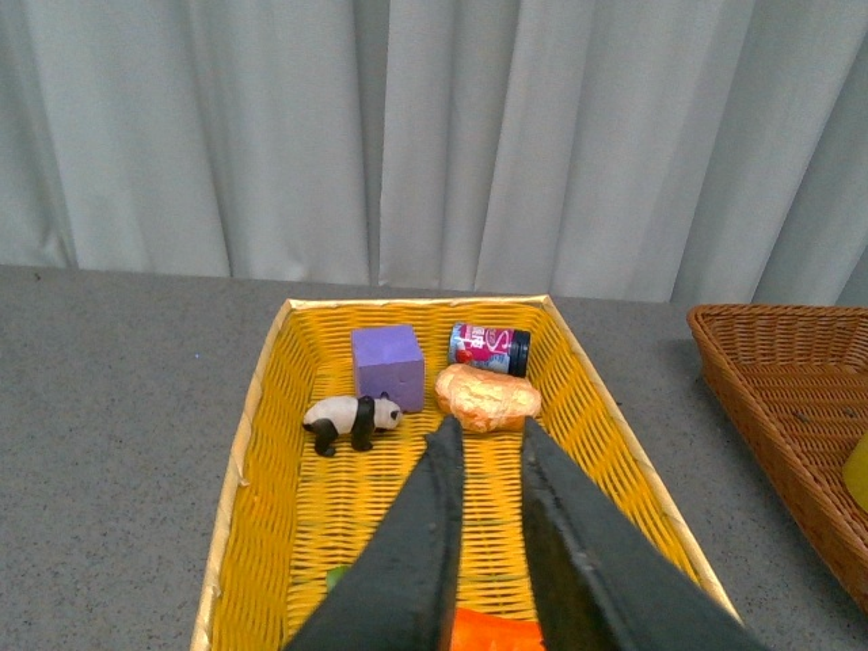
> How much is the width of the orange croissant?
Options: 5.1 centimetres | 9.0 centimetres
5.1 centimetres
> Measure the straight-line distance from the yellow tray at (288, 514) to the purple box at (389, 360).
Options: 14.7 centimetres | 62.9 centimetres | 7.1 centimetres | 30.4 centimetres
14.7 centimetres
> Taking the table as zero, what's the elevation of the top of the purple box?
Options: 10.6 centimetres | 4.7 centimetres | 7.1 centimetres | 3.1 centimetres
7.1 centimetres
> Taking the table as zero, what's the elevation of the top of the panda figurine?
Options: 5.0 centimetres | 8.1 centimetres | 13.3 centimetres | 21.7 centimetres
5.0 centimetres
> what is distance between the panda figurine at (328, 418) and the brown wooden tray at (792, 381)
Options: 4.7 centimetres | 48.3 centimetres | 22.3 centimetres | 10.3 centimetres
48.3 centimetres
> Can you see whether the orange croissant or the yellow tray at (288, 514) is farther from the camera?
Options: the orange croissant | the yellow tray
the orange croissant
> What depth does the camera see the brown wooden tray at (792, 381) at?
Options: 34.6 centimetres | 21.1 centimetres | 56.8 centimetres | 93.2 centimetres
56.8 centimetres
